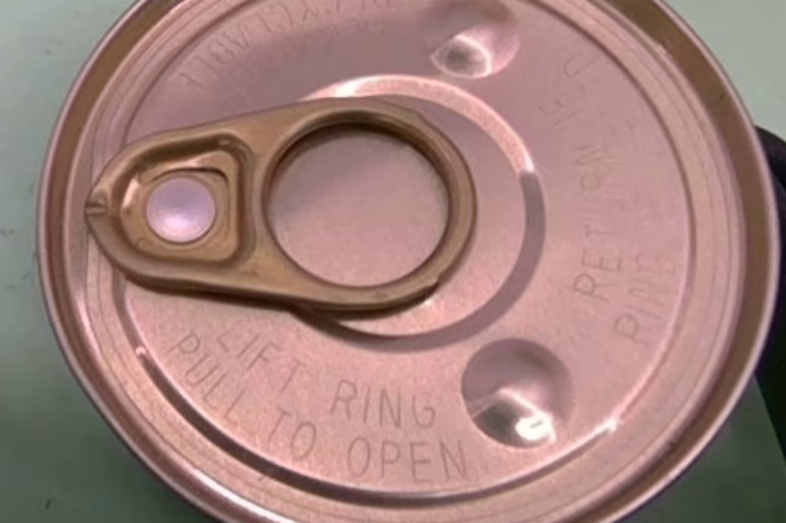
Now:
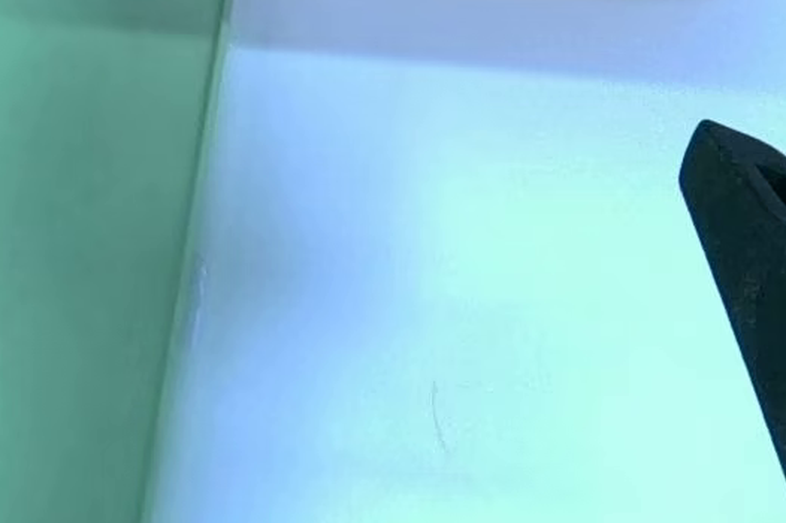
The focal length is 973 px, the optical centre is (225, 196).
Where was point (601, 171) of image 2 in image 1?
out of view
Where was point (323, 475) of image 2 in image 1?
out of view
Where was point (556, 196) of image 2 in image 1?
out of view
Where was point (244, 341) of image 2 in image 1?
out of view
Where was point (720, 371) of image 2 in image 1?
out of view
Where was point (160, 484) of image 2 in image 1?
out of view
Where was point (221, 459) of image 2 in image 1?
out of view
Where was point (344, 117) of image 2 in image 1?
out of view
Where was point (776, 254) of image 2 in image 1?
on the gripper
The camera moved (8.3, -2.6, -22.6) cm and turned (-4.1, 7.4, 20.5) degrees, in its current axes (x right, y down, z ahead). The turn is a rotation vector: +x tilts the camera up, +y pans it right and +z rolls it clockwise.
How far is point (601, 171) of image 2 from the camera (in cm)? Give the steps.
Same point in image 1: out of view, so can't triangulate
Depth by eye ~ 34.2 cm
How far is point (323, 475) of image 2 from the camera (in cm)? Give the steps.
Same point in image 1: out of view, so can't triangulate
Depth by eye ~ 32.1 cm
